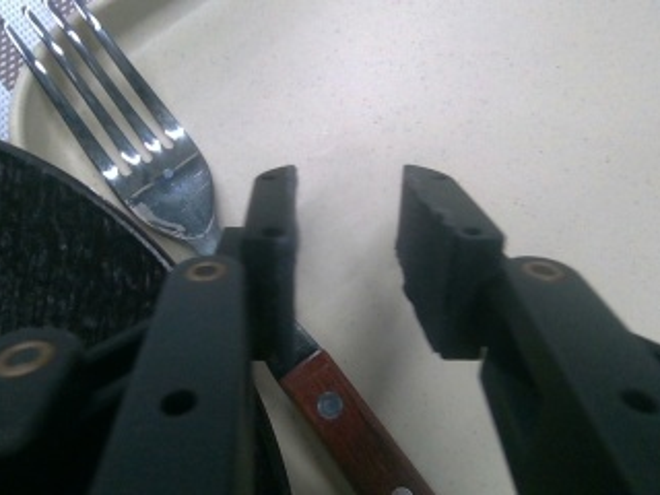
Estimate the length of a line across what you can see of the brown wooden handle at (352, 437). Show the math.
Real size: about 1.3 cm
Endpoints: (332, 453), (377, 419)
Size in pixels = sqrt((377 - 332)^2 + (453 - 419)^2) = 56 px
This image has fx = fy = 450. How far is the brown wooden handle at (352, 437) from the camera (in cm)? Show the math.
Distance = focal length * real size / size in pixels = 450 * 1.3 / 56 = 10.4 cm
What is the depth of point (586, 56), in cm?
13.9
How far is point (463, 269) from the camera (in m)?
0.076
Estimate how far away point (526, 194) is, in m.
0.129
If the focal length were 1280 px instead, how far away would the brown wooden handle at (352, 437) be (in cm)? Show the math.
Distance = focal length * real size / size in pixels = 1280 * 1.3 / 56 = 29.7 cm
